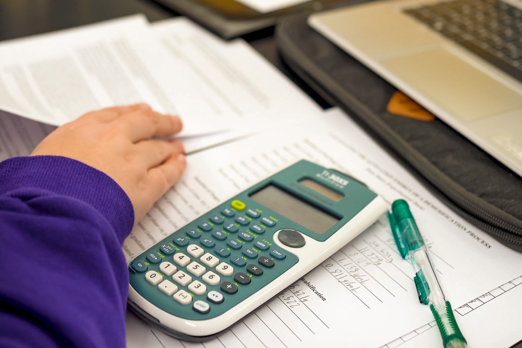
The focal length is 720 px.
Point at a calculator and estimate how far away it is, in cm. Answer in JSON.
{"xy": [248, 250], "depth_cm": 42.7}
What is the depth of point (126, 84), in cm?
60.5
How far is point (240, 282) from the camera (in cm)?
40.7
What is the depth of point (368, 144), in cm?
55.3
